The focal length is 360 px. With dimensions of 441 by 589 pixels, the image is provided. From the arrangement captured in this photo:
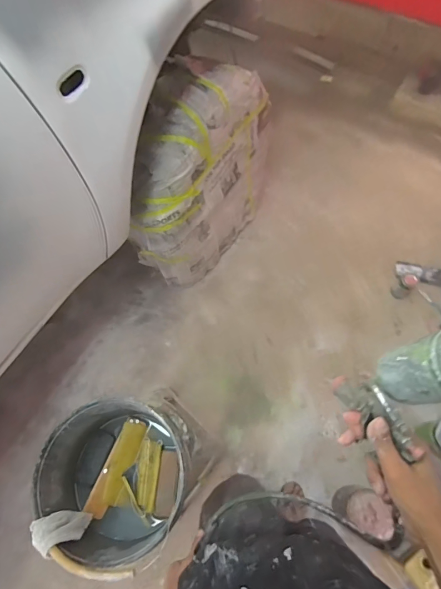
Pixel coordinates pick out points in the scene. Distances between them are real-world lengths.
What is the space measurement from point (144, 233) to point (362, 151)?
4.723 ft

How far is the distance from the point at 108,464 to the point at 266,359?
91.5cm

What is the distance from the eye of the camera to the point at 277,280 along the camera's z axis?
1787mm

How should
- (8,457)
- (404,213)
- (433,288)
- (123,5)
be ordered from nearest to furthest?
(123,5) → (8,457) → (433,288) → (404,213)

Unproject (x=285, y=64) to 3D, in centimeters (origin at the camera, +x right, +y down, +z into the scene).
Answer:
(41.5, -148.3, 232.7)

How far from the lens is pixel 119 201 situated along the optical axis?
39.47 inches

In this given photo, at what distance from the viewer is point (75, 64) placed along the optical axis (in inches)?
29.15

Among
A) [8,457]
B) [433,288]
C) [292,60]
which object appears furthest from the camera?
[292,60]

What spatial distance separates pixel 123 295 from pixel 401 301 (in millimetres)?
1332

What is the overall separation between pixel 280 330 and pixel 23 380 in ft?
3.797

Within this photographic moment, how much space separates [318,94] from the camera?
93.71 inches

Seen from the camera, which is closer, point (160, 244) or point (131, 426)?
point (131, 426)

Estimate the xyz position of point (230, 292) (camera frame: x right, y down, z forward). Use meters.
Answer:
(0.046, -0.010, 1.750)

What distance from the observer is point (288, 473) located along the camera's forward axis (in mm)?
1425

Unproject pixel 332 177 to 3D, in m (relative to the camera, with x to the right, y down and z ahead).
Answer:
(0.628, -0.653, 2.017)

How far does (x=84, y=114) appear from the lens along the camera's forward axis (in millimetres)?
797

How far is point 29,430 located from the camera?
1.506 metres

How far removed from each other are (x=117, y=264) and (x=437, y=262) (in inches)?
61.42

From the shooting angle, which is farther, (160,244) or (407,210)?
(407,210)

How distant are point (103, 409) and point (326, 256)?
141.9 cm

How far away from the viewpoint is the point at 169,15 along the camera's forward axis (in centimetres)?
84.8

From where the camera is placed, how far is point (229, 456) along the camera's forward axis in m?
1.447

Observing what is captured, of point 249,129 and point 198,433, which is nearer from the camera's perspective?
point 198,433
